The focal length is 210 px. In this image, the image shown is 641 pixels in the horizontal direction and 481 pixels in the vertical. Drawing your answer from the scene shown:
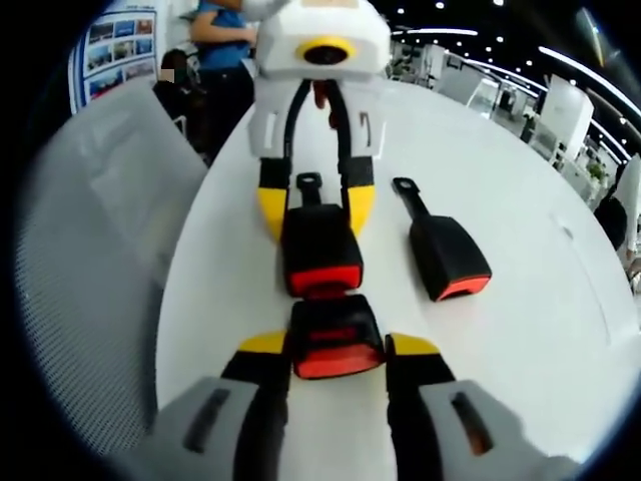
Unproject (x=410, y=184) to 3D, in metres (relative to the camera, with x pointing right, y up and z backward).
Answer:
(0.094, 0.069, -0.230)

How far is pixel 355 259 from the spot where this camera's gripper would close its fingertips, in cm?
5.4

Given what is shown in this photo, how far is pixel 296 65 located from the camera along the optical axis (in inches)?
3.56

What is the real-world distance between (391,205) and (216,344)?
205 mm

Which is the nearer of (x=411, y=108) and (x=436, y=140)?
(x=436, y=140)

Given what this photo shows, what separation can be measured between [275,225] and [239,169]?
159 mm

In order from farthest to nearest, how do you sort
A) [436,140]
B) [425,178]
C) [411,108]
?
[411,108] > [436,140] > [425,178]

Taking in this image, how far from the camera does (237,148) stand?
30.9 centimetres

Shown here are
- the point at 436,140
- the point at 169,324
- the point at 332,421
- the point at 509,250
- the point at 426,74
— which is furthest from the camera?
the point at 426,74

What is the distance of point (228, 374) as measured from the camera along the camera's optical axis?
0.205 feet

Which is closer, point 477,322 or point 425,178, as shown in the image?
point 477,322

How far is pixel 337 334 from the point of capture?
104 mm

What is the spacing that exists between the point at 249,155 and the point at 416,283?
0.284 metres

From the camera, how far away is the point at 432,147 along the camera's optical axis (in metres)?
0.337

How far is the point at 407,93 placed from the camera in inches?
31.16

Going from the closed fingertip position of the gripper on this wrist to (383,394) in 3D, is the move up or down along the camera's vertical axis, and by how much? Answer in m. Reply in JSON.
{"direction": "down", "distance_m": 0.032}

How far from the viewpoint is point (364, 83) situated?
0.379 feet

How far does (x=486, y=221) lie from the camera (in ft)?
0.690

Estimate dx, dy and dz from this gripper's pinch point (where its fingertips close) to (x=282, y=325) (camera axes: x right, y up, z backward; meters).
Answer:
(-0.036, 0.006, -0.010)

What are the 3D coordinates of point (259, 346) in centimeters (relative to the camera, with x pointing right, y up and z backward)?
(-3.3, -4.8, -8.7)

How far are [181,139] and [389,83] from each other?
1.291 meters

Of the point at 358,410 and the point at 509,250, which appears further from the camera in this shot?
the point at 509,250

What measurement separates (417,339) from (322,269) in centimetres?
6.8

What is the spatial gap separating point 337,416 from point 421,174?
28.8 centimetres

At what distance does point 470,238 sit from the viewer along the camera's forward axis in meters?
0.149

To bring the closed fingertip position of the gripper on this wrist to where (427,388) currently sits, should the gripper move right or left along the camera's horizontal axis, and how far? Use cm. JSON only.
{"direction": "right", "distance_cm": 3.0}

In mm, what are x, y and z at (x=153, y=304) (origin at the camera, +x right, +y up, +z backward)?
(-173, -59, -148)
